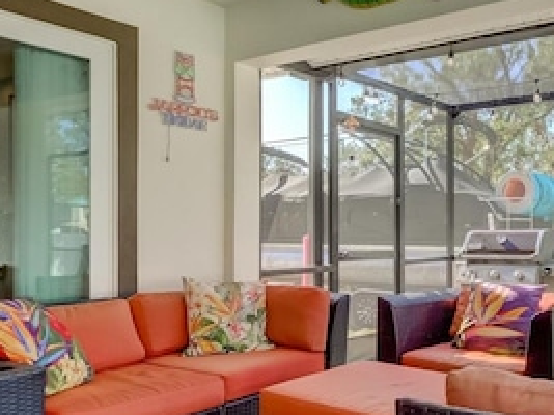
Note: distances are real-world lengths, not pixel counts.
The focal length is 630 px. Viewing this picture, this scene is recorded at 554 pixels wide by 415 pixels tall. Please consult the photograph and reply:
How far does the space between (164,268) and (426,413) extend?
10.4ft

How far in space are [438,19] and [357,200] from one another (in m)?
2.35

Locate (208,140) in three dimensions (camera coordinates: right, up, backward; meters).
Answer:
(-0.45, 0.48, -4.70)

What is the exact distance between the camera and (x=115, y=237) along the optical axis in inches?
163

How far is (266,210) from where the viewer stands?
5134mm

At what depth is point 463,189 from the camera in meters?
6.31

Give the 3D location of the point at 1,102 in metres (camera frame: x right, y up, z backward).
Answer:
(-1.43, 0.56, -3.78)

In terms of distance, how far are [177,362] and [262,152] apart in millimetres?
2057

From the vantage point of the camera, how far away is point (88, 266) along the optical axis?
13.3 ft

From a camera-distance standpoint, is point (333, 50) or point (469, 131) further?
point (469, 131)

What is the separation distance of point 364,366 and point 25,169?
2.18m

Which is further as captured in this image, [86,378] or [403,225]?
[403,225]

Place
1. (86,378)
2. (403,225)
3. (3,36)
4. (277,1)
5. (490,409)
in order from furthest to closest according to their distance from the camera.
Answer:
(403,225) > (277,1) > (3,36) > (86,378) > (490,409)

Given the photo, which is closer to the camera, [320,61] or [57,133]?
[57,133]

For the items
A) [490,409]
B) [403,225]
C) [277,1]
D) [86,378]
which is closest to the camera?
[490,409]

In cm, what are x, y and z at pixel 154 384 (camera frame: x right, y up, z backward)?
(-54, -82, -307)

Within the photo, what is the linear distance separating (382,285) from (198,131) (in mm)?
2285

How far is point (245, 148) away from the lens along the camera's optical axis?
4825 mm

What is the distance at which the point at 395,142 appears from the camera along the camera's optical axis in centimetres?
595

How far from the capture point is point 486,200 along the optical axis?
6.13 m

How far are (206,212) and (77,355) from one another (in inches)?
65.3

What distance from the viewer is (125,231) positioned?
13.7ft

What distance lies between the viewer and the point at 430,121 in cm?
621
